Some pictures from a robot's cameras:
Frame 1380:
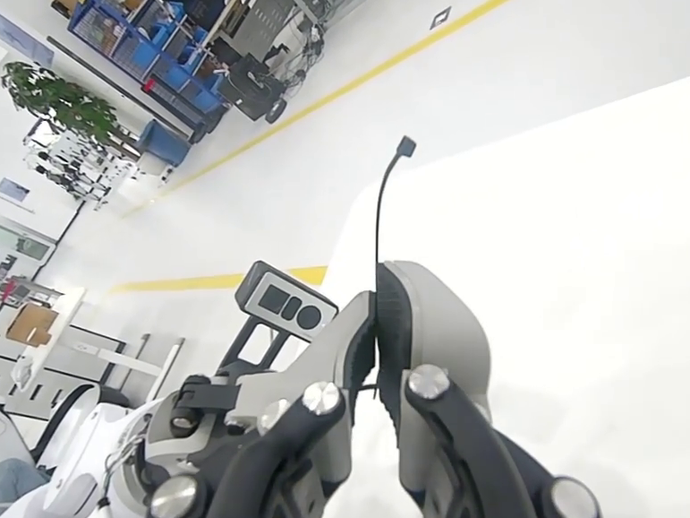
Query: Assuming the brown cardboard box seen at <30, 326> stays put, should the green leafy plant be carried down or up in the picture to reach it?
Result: down
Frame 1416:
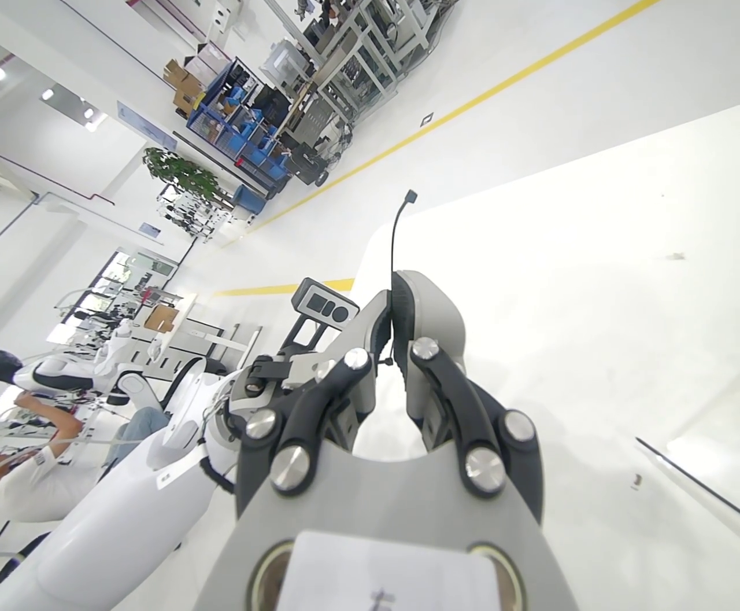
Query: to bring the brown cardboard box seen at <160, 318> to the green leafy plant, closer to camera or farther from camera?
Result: farther
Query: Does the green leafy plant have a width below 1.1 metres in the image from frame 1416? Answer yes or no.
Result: yes
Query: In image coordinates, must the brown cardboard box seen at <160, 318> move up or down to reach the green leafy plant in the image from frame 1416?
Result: up
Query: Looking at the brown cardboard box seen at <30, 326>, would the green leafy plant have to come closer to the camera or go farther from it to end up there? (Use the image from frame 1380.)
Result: closer
